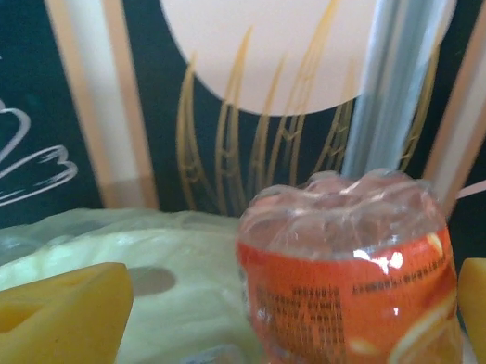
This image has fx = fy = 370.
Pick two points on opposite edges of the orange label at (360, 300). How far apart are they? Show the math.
Actual size: about 5.4 cm
Endpoints: (249, 308), (454, 295)
Apparent size = sqrt((454 - 249)^2 + (308 - 295)^2) = 205 px
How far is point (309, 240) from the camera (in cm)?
9.1
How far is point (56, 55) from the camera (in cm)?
24.1
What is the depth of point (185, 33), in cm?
26.9
